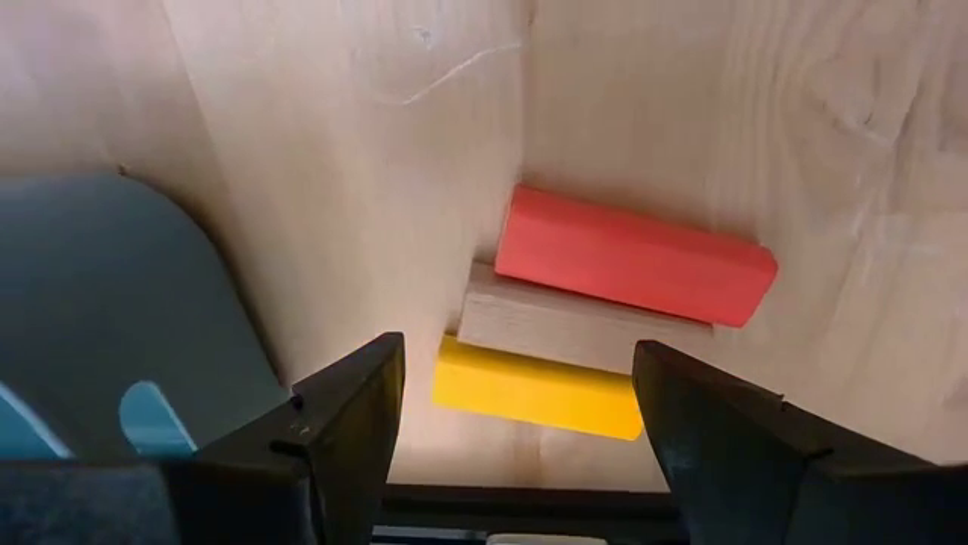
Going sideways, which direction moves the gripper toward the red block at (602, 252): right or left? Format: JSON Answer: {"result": "right"}
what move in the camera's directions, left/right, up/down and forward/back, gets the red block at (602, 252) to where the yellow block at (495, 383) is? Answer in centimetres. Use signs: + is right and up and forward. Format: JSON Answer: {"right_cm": -3.0, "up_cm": -4.3, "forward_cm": 3.0}
